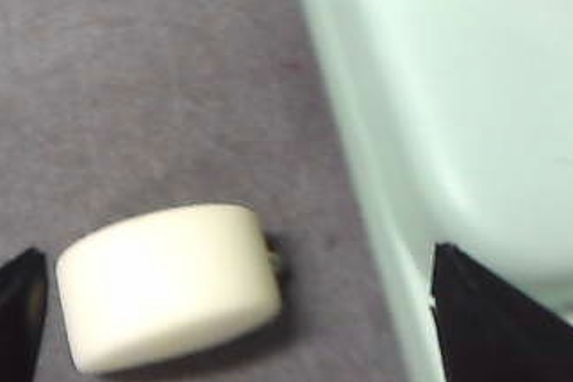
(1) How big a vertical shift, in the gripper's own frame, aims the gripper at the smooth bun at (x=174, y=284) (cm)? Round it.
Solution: Down: 6 centimetres
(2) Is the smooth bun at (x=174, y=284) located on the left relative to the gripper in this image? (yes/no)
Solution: Yes
